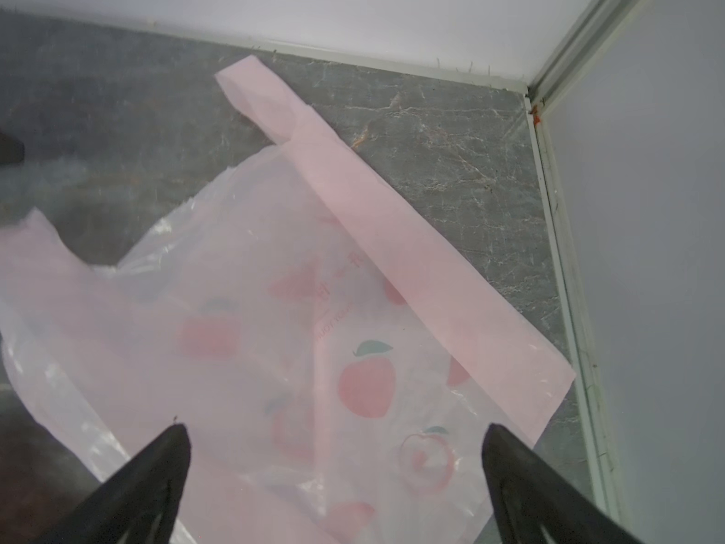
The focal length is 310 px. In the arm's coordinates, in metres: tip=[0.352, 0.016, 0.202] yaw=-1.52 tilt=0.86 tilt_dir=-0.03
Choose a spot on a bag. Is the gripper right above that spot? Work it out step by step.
Bag: pixel (271, 334)
Going straight down, the gripper lands at: (314, 422)
Offset right in the image ≈ -0.043 m
Offset up in the image ≈ 0.069 m
Image right, in the arm's axes = (cos(yaw), sin(yaw)) = (cos(-1.52), sin(-1.52)) = (0.051, -0.999)
Image up, in the arm's axes = (-sin(yaw), cos(yaw)) = (0.999, 0.051)
Move = offset right × image right + offset up × image up = -0.043 × (0.051, -0.999) + 0.069 × (0.999, 0.051) = (0.067, 0.046) m
New position = tip + move = (0.352, 0.016) + (0.067, 0.046) = (0.419, 0.062) m
Distance to move = √(0.067² + 0.046²) = 0.081 m
Lined up (within 0.02 m)? 0.081 ≥ 0.02, so no
